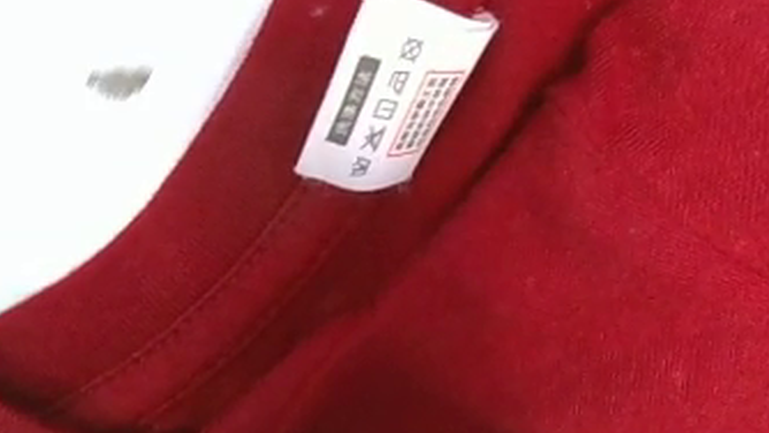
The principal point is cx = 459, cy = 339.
Report x, y, z in meters for the white label, relative to the camera, with axes x right, y down, z forward.

-0.006, -0.037, 0.116

